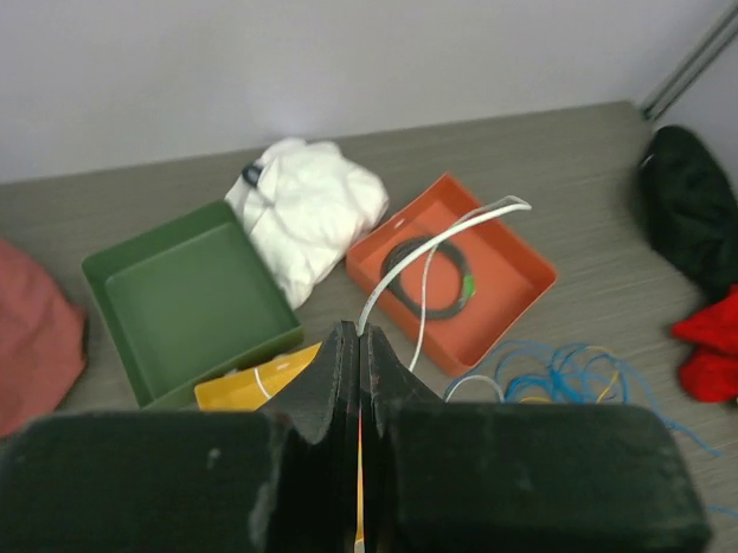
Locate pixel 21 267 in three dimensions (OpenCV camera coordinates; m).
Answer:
(-0.383, -0.011, 0.507)

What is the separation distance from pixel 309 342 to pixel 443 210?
26.7cm

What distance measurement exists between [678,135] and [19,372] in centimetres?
92.9

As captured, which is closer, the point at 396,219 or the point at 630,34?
the point at 396,219

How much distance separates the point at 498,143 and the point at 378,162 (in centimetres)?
19.8

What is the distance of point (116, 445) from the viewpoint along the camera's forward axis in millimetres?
32

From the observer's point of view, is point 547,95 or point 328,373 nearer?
point 328,373

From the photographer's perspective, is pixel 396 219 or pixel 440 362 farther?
pixel 396 219

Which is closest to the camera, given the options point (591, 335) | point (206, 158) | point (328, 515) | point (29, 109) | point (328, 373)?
point (328, 515)

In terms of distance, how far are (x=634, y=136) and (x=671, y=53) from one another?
129 mm

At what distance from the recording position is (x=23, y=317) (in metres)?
0.479

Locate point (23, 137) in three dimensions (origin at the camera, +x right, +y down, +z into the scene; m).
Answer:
(-0.421, -0.169, 0.559)

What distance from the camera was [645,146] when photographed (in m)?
0.764

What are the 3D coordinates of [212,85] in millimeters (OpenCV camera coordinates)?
(-190, -232, 561)

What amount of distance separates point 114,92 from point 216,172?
0.158 metres

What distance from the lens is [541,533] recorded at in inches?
1.13

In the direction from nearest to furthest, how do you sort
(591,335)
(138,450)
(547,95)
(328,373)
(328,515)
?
(138,450) < (328,515) < (328,373) < (591,335) < (547,95)

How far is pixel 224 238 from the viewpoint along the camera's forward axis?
60.7 centimetres

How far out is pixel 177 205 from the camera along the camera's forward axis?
62.5 cm

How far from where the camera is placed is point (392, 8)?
52.8 centimetres

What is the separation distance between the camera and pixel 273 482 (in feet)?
0.104

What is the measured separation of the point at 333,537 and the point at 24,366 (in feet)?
1.759

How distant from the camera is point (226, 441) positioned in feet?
0.106
